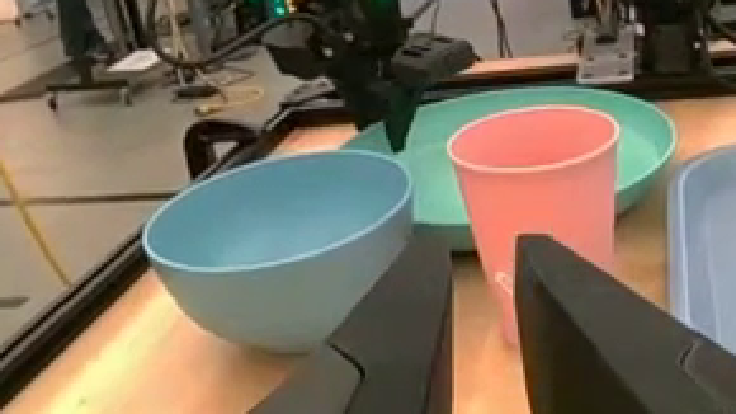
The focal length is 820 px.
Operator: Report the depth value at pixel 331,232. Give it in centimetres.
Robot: Its depth is about 52.7 cm.
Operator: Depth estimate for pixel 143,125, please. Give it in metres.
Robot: 4.253 m, roughly.
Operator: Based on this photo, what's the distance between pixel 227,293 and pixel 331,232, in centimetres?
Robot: Straight line: 12.5 cm.
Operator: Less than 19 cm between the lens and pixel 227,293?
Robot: no
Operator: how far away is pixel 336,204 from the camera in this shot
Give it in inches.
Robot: The camera is 20.8 in from pixel 336,204.
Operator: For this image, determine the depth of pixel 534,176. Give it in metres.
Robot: Depth: 0.369 m.
